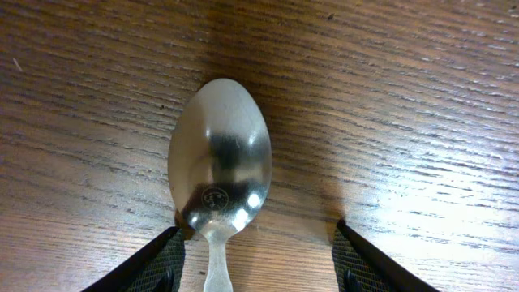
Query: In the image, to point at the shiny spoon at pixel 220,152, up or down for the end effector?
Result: Up
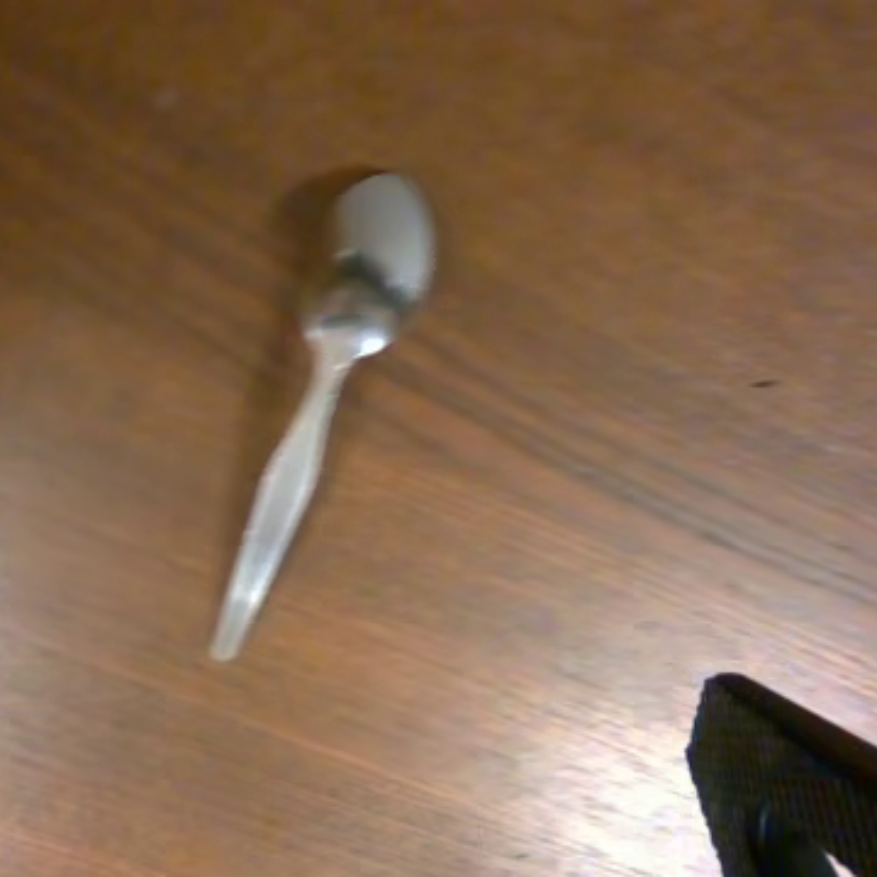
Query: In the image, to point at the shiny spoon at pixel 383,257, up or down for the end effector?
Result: Up
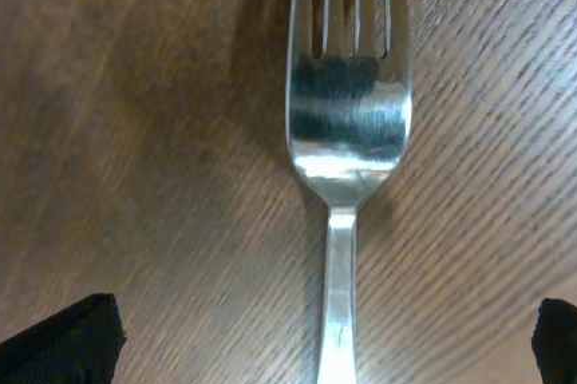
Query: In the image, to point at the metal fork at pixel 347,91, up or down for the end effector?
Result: Up
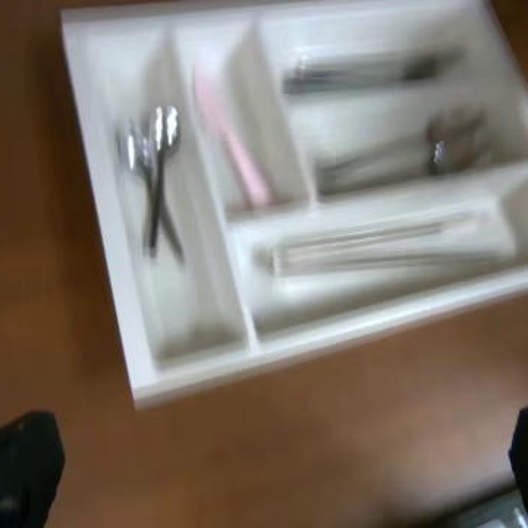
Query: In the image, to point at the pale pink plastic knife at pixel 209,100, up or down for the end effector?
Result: Up
